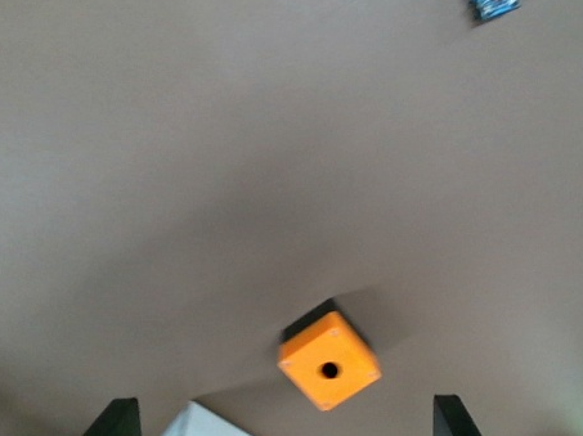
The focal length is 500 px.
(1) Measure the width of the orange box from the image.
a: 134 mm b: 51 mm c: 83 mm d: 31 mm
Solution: c
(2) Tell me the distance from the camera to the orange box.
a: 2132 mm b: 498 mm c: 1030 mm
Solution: b
